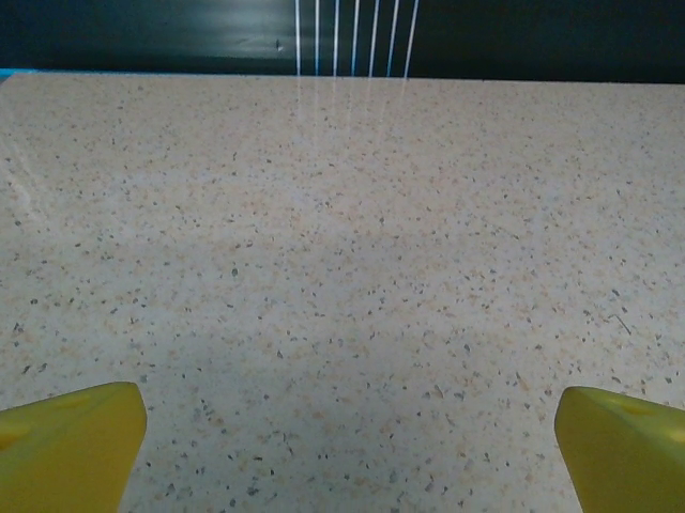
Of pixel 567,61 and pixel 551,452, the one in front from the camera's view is pixel 551,452.
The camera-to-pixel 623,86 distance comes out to 424 millimetres.
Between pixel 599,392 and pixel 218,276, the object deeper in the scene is pixel 218,276.
